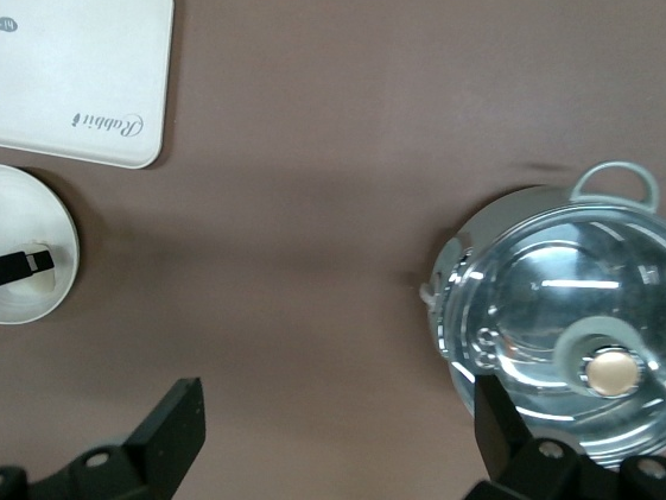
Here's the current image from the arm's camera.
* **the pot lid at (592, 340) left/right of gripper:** Right.
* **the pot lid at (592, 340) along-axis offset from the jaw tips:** 18 cm.
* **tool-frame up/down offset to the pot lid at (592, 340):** 6 cm down.
